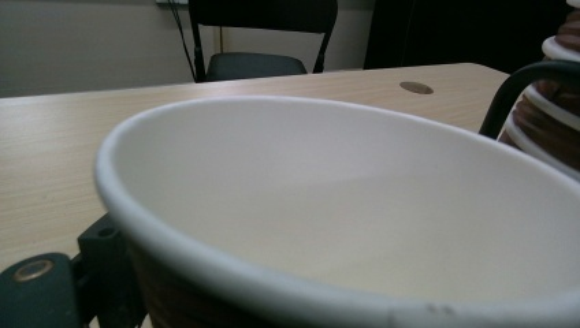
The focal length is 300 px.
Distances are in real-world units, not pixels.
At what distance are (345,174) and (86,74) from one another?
148.7 centimetres

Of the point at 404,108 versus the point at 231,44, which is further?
the point at 231,44

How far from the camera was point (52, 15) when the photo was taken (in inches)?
43.04

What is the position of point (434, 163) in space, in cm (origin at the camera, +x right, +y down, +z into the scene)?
(4.5, 0.0, 9.2)

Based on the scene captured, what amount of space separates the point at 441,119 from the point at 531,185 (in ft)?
1.044

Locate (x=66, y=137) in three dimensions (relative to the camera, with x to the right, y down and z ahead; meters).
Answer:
(-0.192, -0.023, 0.252)

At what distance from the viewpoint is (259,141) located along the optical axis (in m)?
0.093

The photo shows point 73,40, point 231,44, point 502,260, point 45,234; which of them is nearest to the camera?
point 502,260

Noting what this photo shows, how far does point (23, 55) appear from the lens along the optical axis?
1124 millimetres

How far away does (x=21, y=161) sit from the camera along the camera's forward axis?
0.221 m

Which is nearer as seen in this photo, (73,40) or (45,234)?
(45,234)

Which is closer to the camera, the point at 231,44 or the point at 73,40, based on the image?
the point at 73,40

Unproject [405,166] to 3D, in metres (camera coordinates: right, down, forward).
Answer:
(0.037, 0.001, 0.097)

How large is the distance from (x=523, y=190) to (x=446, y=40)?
135.5cm

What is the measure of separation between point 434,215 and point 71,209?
208 mm

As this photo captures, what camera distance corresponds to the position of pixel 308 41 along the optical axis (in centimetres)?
159.7

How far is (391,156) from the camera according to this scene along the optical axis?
0.322 ft

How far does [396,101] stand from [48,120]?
15.07 inches

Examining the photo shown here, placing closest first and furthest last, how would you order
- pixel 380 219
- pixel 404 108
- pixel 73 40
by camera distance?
pixel 380 219
pixel 404 108
pixel 73 40

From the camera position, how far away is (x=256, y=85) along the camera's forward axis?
1.270 feet

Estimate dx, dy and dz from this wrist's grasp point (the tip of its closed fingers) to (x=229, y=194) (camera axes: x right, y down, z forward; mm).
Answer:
(-28, 2, -24)

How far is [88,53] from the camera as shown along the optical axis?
1.201 meters

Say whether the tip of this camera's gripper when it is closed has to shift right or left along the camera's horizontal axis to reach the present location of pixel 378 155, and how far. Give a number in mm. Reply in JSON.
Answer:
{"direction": "right", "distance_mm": 20}

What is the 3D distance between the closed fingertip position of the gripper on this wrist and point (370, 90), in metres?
0.333

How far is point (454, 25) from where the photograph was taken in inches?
45.26

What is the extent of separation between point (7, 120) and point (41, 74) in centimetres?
121.7

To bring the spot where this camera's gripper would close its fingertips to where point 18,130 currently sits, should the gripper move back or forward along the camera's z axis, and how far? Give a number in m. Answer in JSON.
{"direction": "forward", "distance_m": 0.140}
